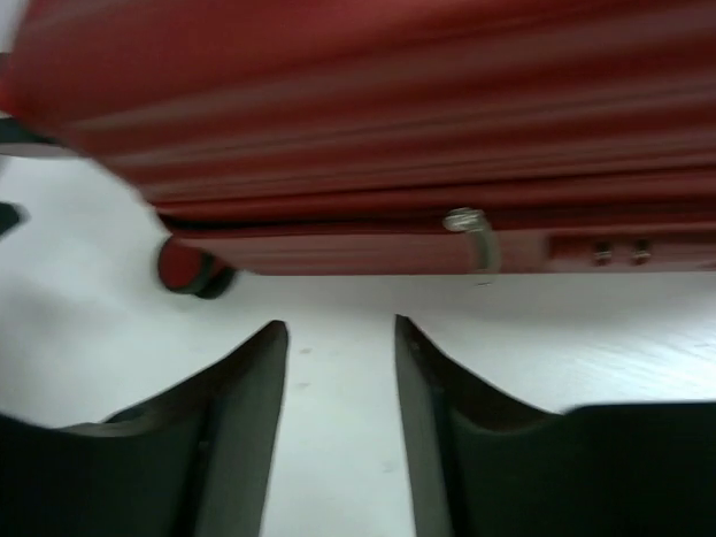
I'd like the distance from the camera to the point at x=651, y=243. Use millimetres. approximately 216 millimetres
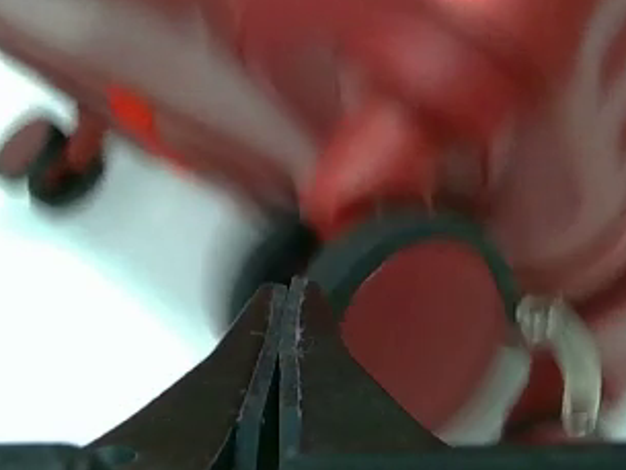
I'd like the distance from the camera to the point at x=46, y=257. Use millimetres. approximately 507 millimetres
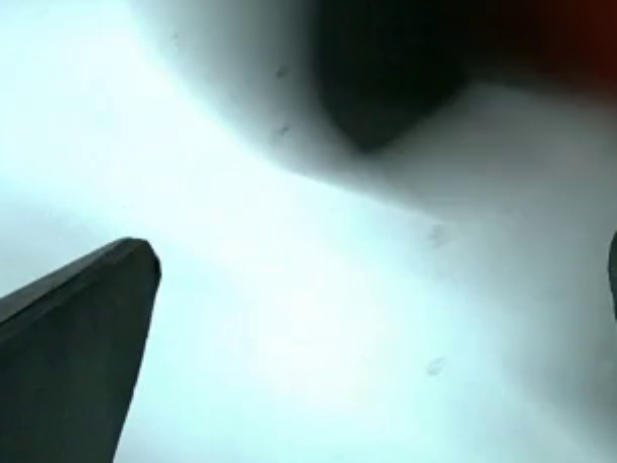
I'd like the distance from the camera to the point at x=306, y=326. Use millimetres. approximately 313 millimetres
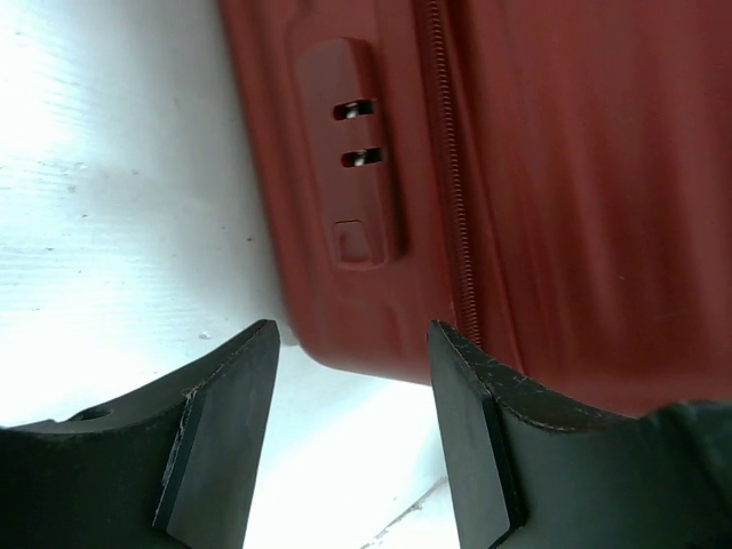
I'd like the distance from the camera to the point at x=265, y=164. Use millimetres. approximately 226 millimetres
